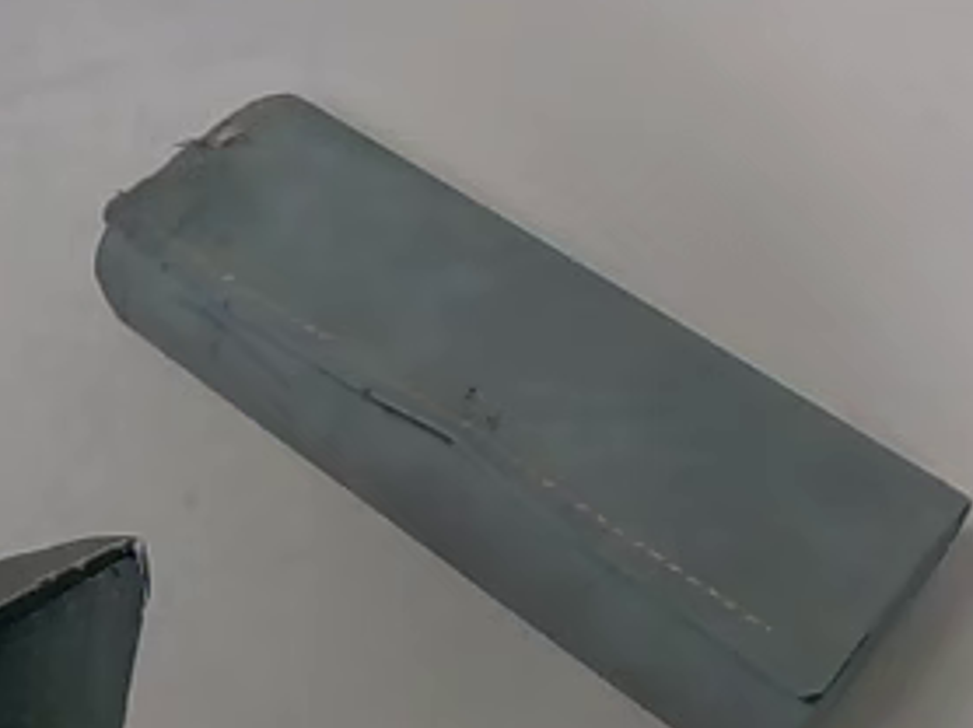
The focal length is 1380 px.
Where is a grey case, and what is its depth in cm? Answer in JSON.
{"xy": [712, 537], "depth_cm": 21.2}
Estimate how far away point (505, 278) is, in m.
0.244
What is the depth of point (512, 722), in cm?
22.4
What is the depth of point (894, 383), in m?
0.256
